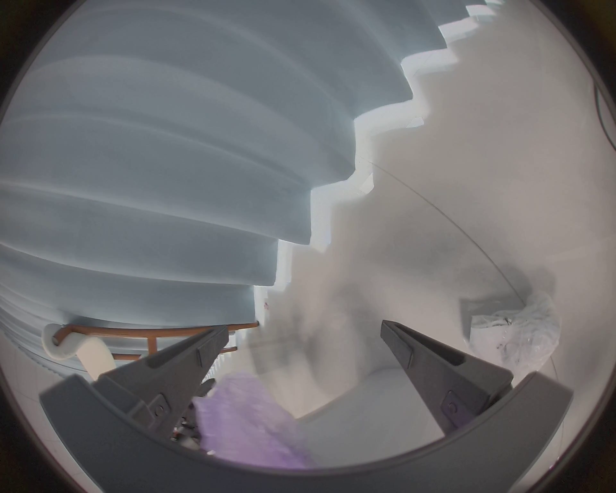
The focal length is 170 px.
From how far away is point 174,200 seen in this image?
20.1 cm

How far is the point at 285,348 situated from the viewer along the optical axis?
45.4cm

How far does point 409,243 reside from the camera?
243 mm

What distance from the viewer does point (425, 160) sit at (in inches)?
8.93

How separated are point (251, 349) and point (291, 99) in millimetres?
810

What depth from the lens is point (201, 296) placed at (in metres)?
0.46

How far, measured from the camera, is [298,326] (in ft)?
1.38

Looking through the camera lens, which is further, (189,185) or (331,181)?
(331,181)

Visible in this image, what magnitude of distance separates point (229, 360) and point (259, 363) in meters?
0.47

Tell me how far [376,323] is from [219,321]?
0.48 meters

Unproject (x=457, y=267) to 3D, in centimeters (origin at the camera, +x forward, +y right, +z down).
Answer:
(18.4, 21.1, 2.9)

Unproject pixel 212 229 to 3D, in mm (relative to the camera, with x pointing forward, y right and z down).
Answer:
(370, -232, -40)

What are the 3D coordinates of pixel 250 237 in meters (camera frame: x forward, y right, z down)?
(0.438, -0.154, -0.023)

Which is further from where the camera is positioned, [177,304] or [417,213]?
[177,304]

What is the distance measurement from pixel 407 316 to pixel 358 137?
377 mm

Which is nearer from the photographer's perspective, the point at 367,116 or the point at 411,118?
the point at 411,118

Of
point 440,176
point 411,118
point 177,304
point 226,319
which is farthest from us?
point 226,319

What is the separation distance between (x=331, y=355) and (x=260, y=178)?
401 millimetres

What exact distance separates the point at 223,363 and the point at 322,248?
1142mm

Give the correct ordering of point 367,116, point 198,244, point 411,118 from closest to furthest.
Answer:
point 411,118 < point 367,116 < point 198,244

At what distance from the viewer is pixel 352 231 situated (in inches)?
12.96

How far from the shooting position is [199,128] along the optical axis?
190mm

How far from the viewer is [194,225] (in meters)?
0.34
